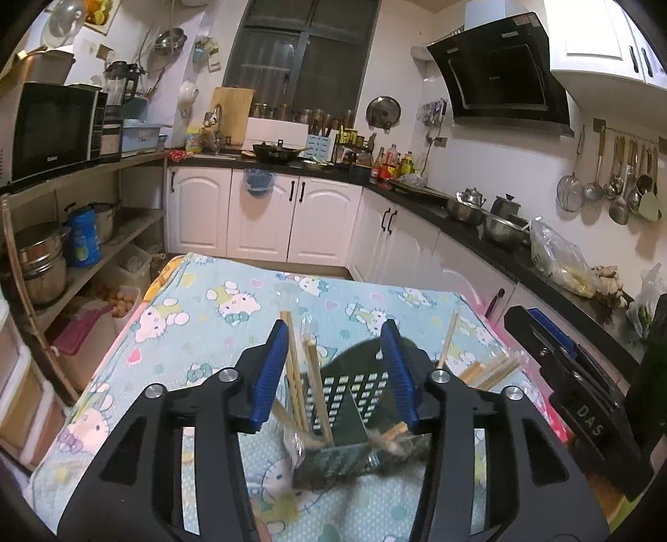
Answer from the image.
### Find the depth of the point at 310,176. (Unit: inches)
58.6 in

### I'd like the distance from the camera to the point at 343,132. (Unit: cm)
185.8 cm

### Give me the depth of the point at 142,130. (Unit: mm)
892 mm

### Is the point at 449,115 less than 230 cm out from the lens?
Yes

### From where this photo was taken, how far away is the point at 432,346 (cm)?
46.7 cm

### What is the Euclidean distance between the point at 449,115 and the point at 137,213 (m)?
2.202 m

